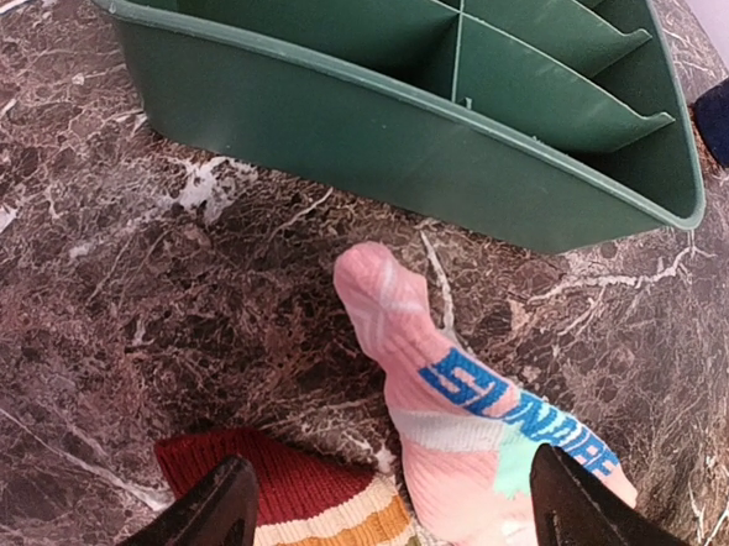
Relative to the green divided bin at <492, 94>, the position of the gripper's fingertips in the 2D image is lower.
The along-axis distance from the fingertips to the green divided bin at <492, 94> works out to 124mm.
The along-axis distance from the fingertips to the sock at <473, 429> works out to 18mm.
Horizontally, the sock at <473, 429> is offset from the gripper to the right.
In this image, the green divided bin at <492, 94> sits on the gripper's right.
